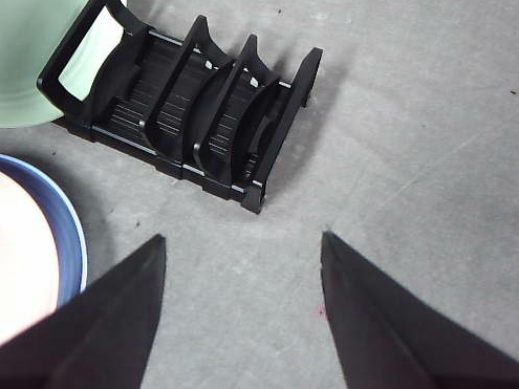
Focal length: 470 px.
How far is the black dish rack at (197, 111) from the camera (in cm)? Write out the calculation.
True size ≈ 17.9 cm
Opposite edges: (66, 34), (287, 130)
Apparent size = √((287 - 66)² + (130 - 34)²) = 241 px
Depth = focal length × true size / apparent size = 470 × 17.9 / 241 = 34.9 cm
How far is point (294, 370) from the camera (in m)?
0.34
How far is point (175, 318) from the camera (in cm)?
35.4
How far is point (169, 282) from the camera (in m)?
0.36
